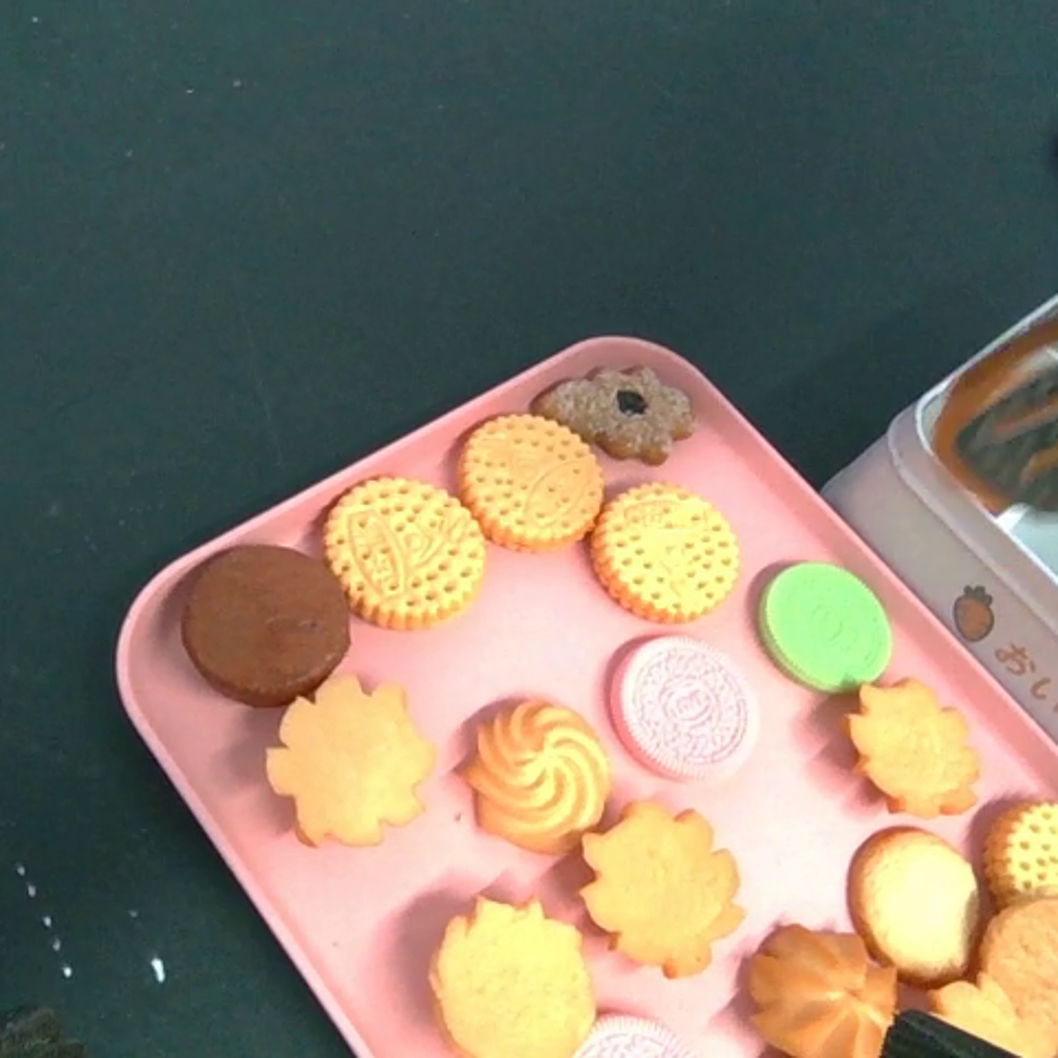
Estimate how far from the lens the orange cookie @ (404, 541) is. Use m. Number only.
0.280
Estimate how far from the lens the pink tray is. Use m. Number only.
0.240
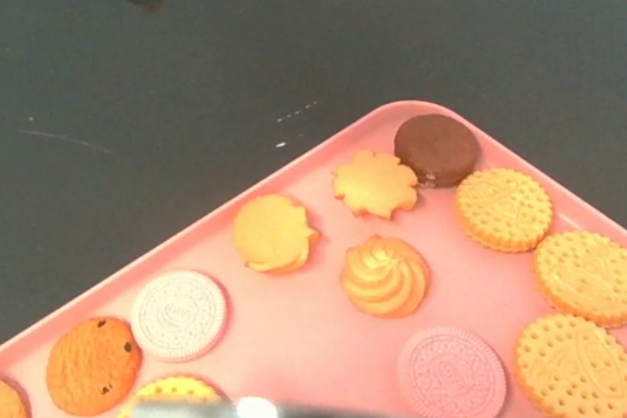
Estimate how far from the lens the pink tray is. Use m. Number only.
0.264
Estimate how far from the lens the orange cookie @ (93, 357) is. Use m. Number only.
0.261
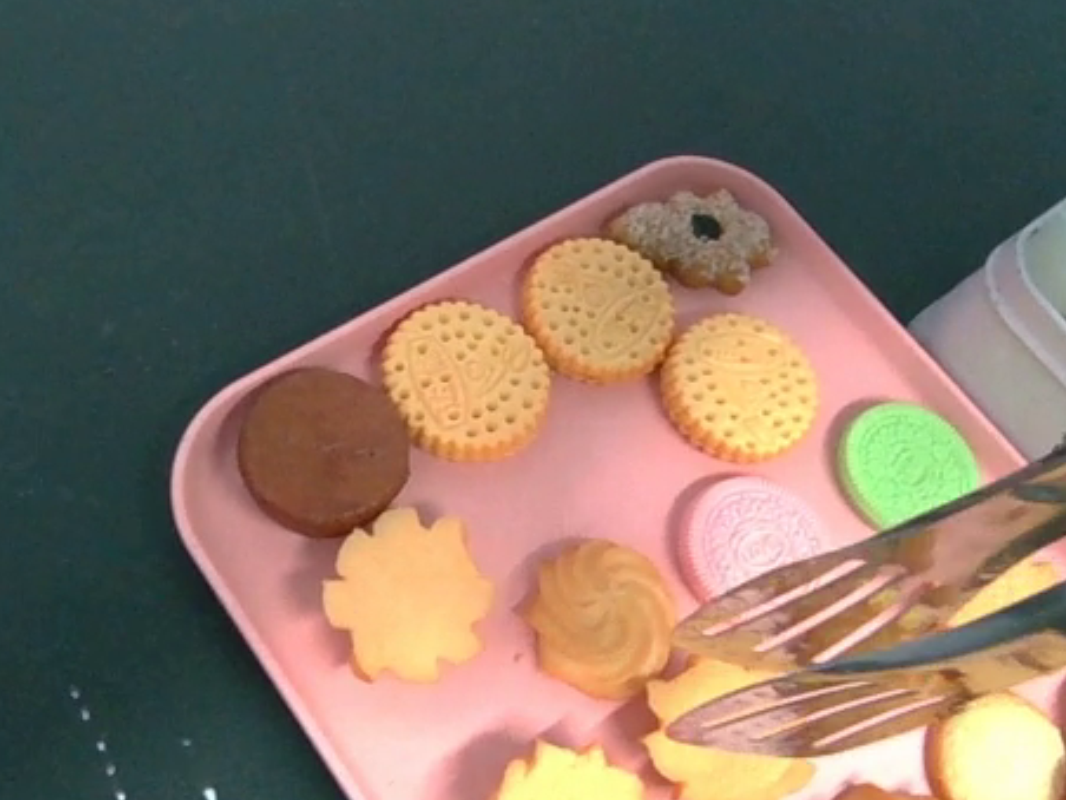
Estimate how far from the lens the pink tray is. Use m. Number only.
0.250
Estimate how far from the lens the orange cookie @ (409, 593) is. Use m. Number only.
0.253
